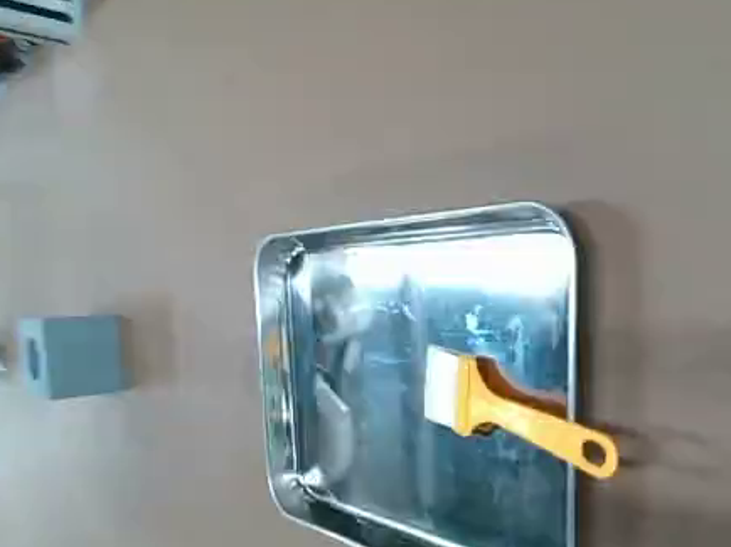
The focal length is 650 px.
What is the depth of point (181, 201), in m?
0.594
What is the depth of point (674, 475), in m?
0.281
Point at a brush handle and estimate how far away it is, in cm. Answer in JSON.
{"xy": [563, 436], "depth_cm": 29.1}
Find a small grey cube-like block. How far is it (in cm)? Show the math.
Pixel: (71, 355)
Endpoints: (21, 360), (122, 353)
Size in the image = sqrt((122 - 21)**2 + (360 - 353)**2) = 101 px
Real size ~ 11.6 cm
Distance from the camera = focal length * real size / size in the image = 650 * 11.6 / 101 = 74.7 cm
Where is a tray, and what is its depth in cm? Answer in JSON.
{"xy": [472, 512], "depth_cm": 37.1}
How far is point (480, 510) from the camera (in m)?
0.367
